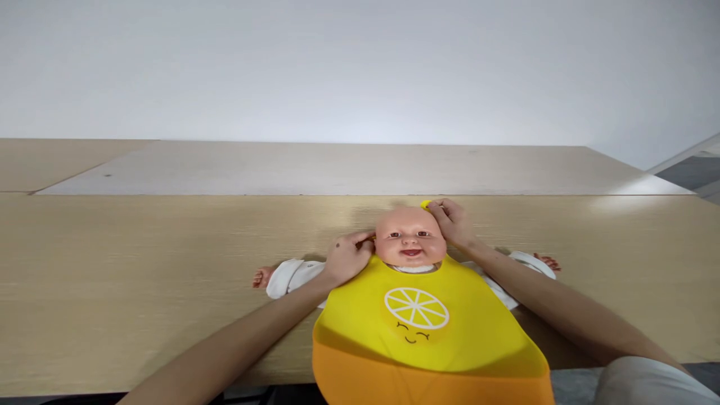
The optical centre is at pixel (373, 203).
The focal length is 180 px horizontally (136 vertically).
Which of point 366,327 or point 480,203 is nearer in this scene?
point 366,327

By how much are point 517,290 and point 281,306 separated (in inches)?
12.66

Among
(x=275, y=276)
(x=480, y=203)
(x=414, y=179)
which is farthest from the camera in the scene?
(x=414, y=179)

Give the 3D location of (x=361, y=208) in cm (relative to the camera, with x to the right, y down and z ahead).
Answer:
(-3.1, 1.7, 43.5)

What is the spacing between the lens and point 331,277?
247 mm

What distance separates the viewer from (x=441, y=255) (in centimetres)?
24.6

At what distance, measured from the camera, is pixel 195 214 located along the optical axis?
1.261ft

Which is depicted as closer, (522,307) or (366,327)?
(366,327)

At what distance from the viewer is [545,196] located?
0.491 m

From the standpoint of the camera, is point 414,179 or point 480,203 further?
point 414,179

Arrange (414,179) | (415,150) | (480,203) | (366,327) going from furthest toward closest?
(415,150) > (414,179) > (480,203) > (366,327)

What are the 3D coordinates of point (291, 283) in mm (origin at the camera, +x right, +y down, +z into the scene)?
(-123, 158, 262)

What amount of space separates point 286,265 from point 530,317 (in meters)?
0.392

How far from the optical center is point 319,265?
0.969 ft

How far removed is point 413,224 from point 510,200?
37.6 cm

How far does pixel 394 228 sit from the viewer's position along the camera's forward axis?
0.255 m

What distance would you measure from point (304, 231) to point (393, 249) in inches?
8.58

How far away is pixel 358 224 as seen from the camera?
1.307 ft

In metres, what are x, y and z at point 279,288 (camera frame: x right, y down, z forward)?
(-0.139, 0.165, 0.259)

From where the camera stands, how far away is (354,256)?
262mm

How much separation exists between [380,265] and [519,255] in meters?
0.261

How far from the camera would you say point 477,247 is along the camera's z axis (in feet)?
0.885

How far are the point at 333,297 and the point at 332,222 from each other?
0.202 meters
